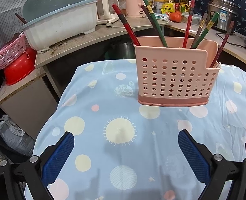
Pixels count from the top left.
the spot at <189, 114> z distance from camera (centimetres): 26.6
camera distance difference the spot at <77, 26> vs the blue patterned cloth at <120, 146> (centimetres): 29.1
measured depth of the pink perforated utensil holder at <175, 77> (centimetres): 23.7
